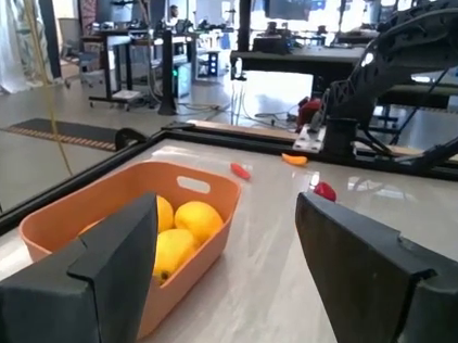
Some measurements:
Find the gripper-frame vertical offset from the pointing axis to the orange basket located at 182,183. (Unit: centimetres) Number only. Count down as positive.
13.4

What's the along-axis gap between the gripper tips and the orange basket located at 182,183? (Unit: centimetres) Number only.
31.1

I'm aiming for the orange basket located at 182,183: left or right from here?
left

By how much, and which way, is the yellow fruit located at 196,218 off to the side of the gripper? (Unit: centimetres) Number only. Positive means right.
-1.0

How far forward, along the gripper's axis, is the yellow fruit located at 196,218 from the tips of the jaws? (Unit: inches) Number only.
9.4

